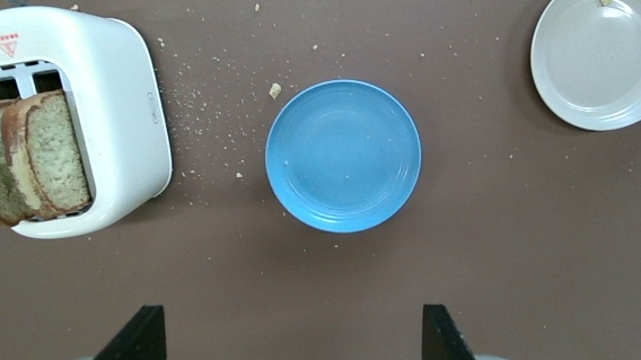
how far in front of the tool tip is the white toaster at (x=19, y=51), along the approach approximately 9.5 inches
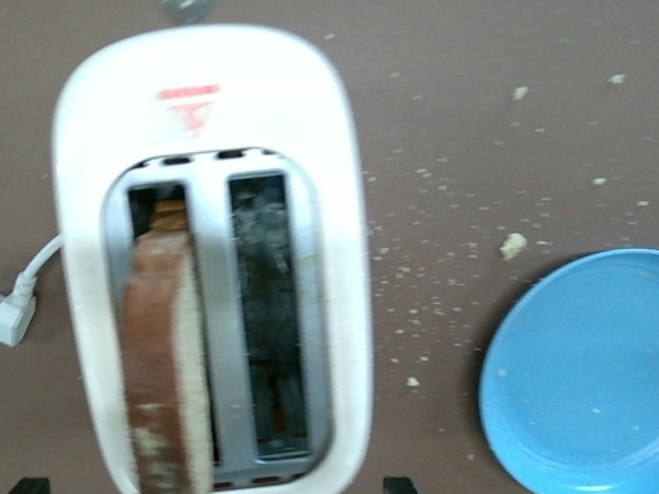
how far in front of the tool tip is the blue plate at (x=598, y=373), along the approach approximately 9.9 inches
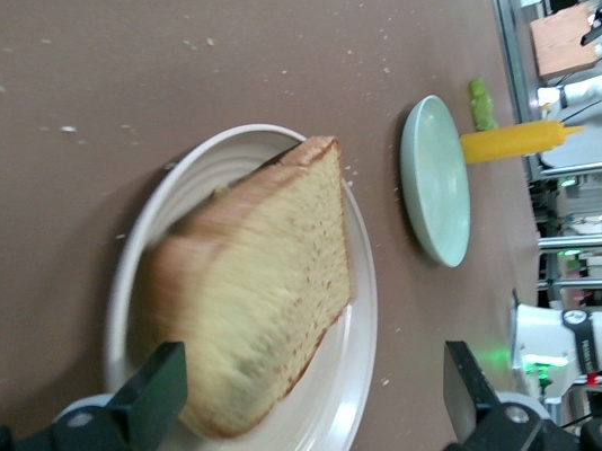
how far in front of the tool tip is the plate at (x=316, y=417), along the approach approximately 3.7 inches
